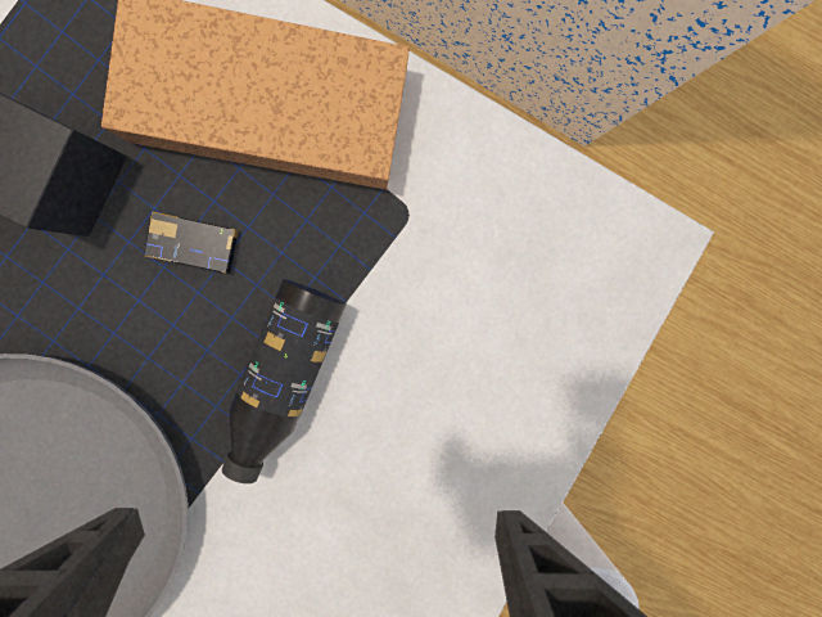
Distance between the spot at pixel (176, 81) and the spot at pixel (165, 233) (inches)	4.6
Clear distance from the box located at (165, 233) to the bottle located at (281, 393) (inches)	1.9
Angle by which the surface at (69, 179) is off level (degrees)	90
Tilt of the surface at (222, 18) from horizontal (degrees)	0
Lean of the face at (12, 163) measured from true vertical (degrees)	90
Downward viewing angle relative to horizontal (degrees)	85
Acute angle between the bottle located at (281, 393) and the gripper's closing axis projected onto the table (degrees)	67
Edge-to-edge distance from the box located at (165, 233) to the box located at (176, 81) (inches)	2.1
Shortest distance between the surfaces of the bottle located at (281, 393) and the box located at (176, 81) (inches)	3.5
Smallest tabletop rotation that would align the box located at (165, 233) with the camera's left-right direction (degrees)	12
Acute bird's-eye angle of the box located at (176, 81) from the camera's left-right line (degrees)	10
